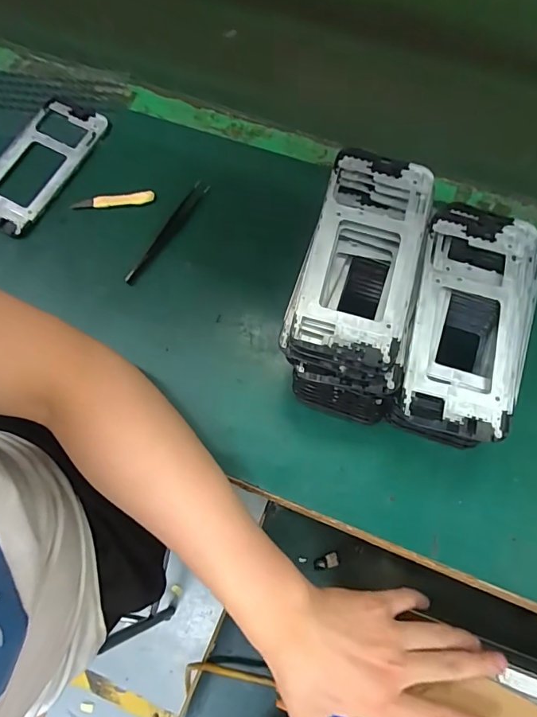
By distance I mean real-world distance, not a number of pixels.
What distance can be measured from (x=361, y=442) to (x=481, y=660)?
178 millimetres

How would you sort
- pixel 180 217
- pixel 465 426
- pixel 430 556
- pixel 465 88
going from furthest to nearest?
1. pixel 465 88
2. pixel 180 217
3. pixel 430 556
4. pixel 465 426

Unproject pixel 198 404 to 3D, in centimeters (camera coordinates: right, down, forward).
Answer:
(-6.0, 4.0, 38.3)

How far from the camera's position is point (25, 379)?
30.2cm

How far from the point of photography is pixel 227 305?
1.353 feet

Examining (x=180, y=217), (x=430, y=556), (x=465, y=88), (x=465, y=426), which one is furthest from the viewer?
(x=465, y=88)

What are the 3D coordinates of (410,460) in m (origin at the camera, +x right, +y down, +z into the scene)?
(0.114, 0.082, 0.354)

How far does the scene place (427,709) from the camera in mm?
299

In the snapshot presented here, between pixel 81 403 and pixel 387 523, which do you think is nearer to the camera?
pixel 81 403

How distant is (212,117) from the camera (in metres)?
0.475

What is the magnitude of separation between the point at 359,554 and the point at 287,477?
0.177 m

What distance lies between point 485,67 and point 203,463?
1.714ft

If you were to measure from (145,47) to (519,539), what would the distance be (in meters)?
0.644

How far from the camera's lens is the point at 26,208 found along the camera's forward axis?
1.456ft

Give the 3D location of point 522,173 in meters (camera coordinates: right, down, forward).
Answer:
(0.249, -0.180, 0.442)

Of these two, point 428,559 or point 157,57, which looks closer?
point 428,559

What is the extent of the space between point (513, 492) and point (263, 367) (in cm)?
22.1

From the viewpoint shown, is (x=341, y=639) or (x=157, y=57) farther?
(x=157, y=57)

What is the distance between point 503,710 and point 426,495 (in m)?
0.162

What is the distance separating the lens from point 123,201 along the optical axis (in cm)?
44.3

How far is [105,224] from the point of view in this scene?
44.0 centimetres

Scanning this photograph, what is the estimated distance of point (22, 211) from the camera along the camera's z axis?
0.445m

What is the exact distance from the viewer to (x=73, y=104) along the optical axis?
1.580ft
